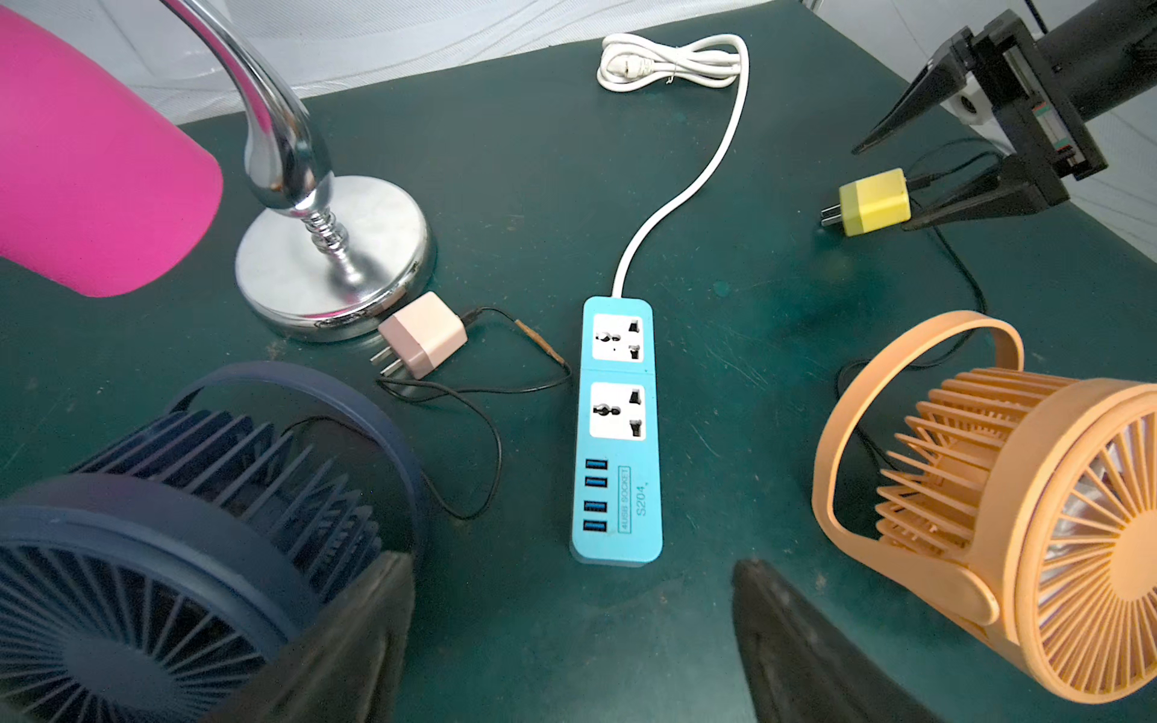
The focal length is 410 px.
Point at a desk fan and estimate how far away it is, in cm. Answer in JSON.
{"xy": [156, 563], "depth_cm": 12.1}
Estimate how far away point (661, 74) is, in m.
0.441
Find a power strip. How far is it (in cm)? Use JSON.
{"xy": [617, 431], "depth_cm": 23.8}
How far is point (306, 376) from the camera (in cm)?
19.8
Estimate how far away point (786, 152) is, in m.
0.404
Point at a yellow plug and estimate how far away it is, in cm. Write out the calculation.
Position in the image: (873, 201)
Endpoints: (857, 180), (872, 231)
Apparent size = sqrt((872 - 857)**2 + (231 - 180)**2) = 53 px
True size ~ 4.0 cm
Distance from the camera = focal length * true size / apparent size = 410 * 4.0 / 53 = 30.9 cm
